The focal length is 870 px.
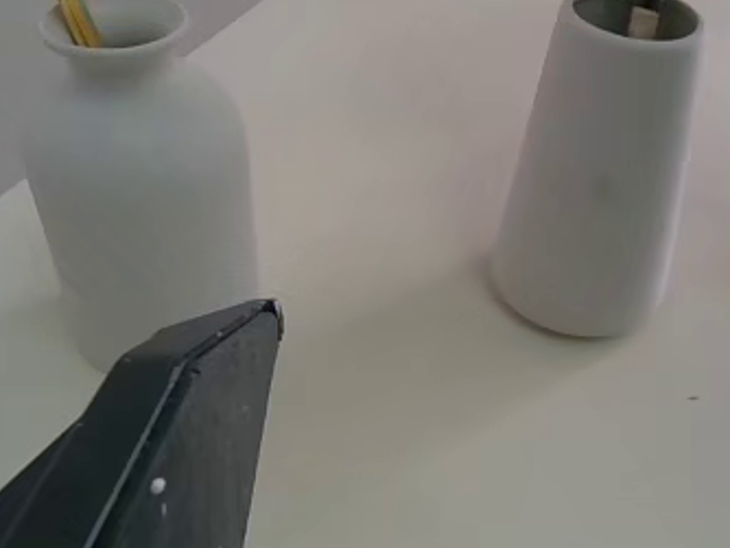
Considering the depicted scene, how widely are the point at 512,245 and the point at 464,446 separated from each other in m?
0.09

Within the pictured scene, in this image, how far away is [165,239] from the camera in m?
0.31

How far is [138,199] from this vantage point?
29.4cm

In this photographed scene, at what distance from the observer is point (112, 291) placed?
31.7 cm

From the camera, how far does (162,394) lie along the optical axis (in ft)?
0.25

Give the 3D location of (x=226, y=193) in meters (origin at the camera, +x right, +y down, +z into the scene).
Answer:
(-0.048, -0.029, 0.315)

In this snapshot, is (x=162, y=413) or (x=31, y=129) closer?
(x=162, y=413)

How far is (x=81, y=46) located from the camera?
295 millimetres

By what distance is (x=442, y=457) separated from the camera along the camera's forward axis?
1.073ft

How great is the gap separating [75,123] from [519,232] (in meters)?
0.17

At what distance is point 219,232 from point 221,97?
0.159 ft

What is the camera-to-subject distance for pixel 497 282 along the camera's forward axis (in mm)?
383

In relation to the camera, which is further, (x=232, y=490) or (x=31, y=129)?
(x=31, y=129)

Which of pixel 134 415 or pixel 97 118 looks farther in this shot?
pixel 97 118

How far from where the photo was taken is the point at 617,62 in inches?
11.54

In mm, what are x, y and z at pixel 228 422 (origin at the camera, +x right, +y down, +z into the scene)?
(-13, 14, 86)

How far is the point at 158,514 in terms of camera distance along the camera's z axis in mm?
69

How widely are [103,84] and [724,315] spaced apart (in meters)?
0.28

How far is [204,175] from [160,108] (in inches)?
1.09

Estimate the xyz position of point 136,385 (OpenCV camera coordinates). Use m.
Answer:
(-0.019, 0.010, 0.077)

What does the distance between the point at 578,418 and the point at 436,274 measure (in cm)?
10.1
